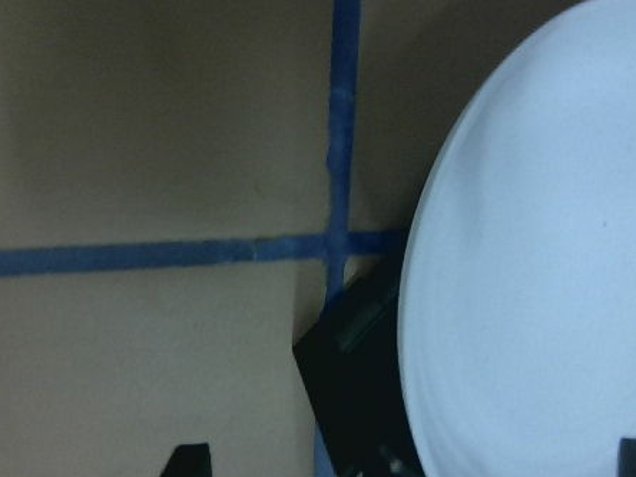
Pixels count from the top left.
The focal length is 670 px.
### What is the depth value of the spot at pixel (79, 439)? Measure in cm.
27.6cm

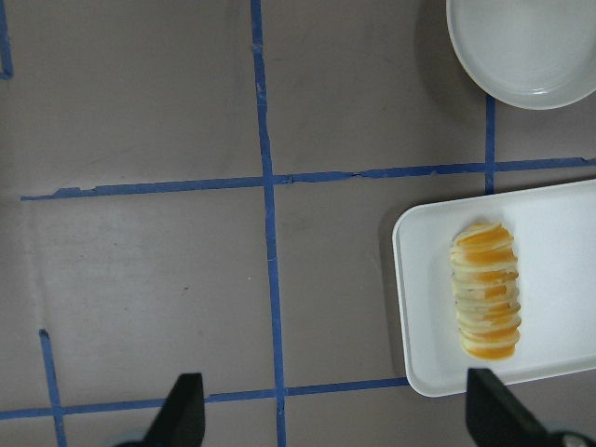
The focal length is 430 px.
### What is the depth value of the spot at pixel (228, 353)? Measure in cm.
47.4cm

